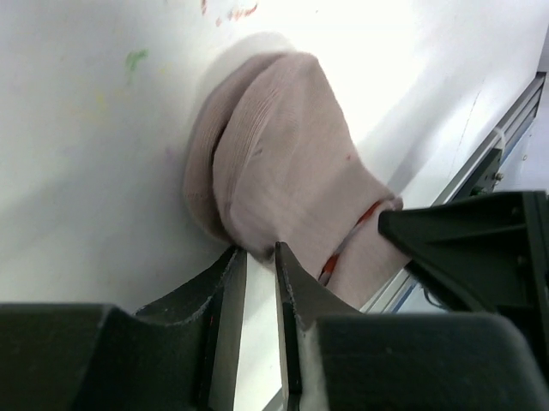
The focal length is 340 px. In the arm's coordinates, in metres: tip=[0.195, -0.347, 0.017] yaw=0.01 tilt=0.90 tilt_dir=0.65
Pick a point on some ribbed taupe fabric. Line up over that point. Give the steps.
Ribbed taupe fabric: pixel (290, 179)
Going straight down, the gripper lands at: (259, 247)
Error right in the image ~ 0.019 m
Error up in the image ~ 0.028 m
Image right, in the arm's axes = (cos(yaw), sin(yaw)) = (cos(0.01), sin(0.01)) = (1.000, 0.010)
Image up, in the arm's axes = (-sin(yaw), cos(yaw)) = (-0.010, 1.000)
Move = error right * image right + error up * image up = 0.019 * (1.000, 0.010) + 0.028 * (-0.010, 1.000) = (0.019, 0.028) m
Goal = tip + move = (0.195, -0.347) + (0.019, 0.028) = (0.214, -0.319) m
Distance to move = sqrt(0.019**2 + 0.028**2) = 0.034 m
Lined up before moving (within 0.02 m)? 0.034 >= 0.02, so no
